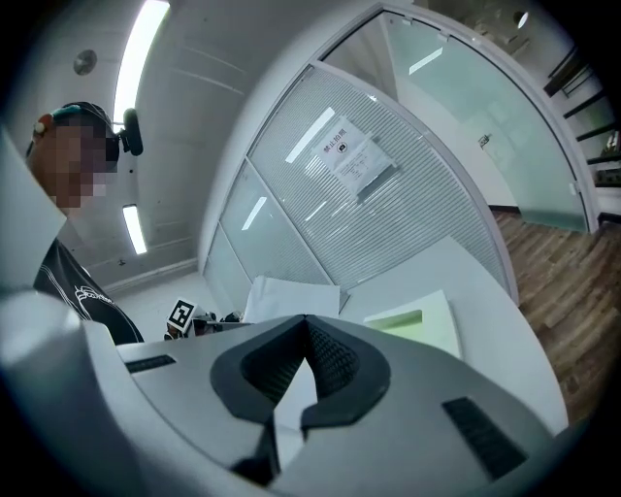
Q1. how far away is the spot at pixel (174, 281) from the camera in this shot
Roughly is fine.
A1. Relative to the camera, the spot at pixel (174, 281) sits at a depth of 3.04 metres.

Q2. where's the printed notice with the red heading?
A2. stuck on the glass partition

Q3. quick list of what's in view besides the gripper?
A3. person with headgear, white table, papers, pale green item, black-and-white marker, glass partition, posted notice, ceiling lights

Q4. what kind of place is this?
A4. It looks like an indoor office or lab space with glass partitions and ceiling strip lights.

